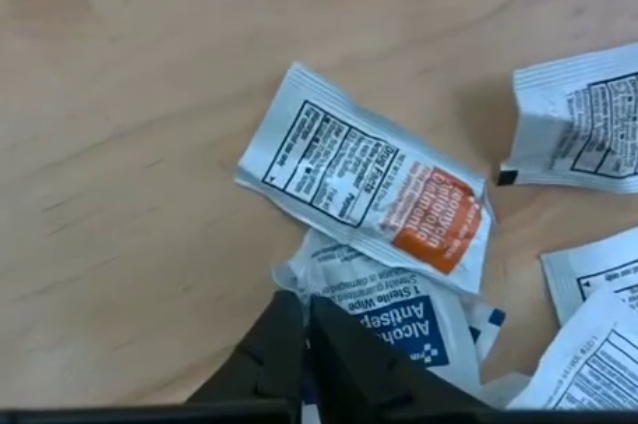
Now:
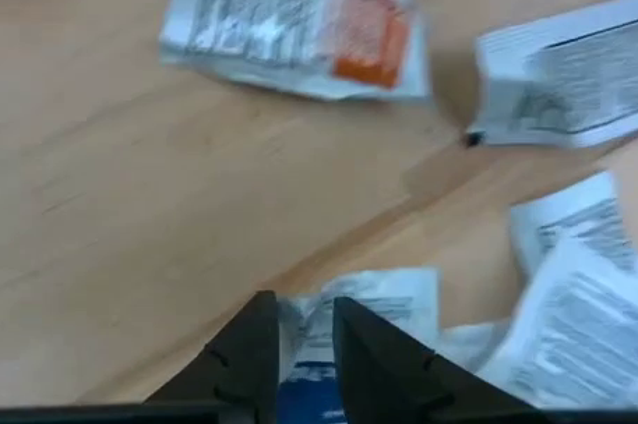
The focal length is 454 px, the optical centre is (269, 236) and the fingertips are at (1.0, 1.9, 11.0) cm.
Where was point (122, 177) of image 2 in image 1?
[137, 199]
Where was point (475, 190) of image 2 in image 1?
[504, 232]
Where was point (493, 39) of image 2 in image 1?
[531, 74]
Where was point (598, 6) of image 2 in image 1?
out of view
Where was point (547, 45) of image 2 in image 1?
[593, 82]
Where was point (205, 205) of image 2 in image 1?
[218, 232]
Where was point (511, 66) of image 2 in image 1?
[550, 103]
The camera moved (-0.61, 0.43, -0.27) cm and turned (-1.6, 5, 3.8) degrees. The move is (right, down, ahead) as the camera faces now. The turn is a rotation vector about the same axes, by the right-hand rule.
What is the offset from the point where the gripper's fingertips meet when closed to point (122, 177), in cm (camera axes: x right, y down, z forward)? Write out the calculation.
Match in image 1: (137, 199)
Lens distortion: small
Corrected for the turn = (137, 199) rotated by (1.6, -5, -3.8) degrees = (90, 195)
Parallax in x = 90 − 122 = -32 px
Pixels from centre = 90 − 269 = -179 px
Depth = (focal length × move right − pixels from centre × move ahead) / parallax = (454 × (-0.61) − (-179) × (-0.27)) / (-32) = (-276.94 − 48.33) / (-32) = -325.27 / (-32) = 10.2 cm
Right of the camera = (x − centre x) × depth / focal length = (122 − 269) × 10.2 / 454 = -3.3 cm
Down from the camera = (y − centre y) × depth / focal length = (177 − 236) × 10.2 / 454 = -1.3 cm
Offset = (right, down, depth) − fingertips = (-3.3, -1.3, 10.2) − (1.0, 1.9, 11.0) = (-4.3, -3.2, -0.8) cm
If I closed now, would that point be between the fingertips? no
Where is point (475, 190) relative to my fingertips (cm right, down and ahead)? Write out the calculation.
Match in image 1: (504, 232)
Lens distortion: small
Corrected for the turn = (504, 232) rotated by (1.6, -5, -3.8) degrees = (455, 206)
Parallax in x = 455 − 475 = -20 px
Pixels from centre = 455 − 269 = 186 px
Depth = (focal length × move right − pixels from centre × move ahead) / parallax = (454 × (-0.61) − 186 × (-0.27)) / (-20) = (-276.94 − (-50.22)) / (-20) = -226.72 / (-20) = 11.3 cm
Right of the camera = (x − centre x) × depth / focal length = (475 − 269) × 11.3 / 454 = 5.1 cm
Down from the camera = (y − centre y) × depth / focal length = (190 − 236) × 11.3 / 454 = -1.1 cm
Offset = (right, down, depth) − fingertips = (5.1, -1.1, 11.3) − (1.0, 1.9, 11.0) = (4.1, -3.0, 0.3) cm
If I closed now, would that point be between the fingertips? no
